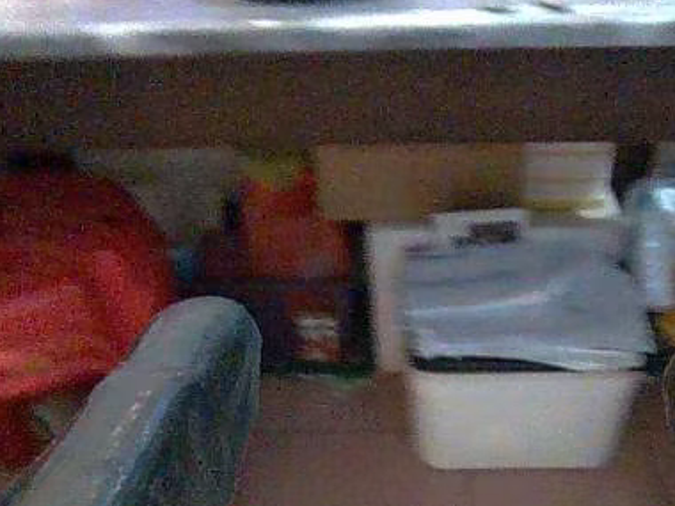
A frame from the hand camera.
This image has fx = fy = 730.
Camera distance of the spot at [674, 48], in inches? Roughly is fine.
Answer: Roughly 18 inches.
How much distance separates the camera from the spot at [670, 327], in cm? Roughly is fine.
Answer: Roughly 102 centimeters.
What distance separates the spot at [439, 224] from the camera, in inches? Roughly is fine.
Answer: Roughly 41 inches.
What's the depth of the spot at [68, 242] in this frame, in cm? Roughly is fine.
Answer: Roughly 82 centimeters.
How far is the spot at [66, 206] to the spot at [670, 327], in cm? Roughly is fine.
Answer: Roughly 83 centimeters.
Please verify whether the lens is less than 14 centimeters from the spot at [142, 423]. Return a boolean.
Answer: True
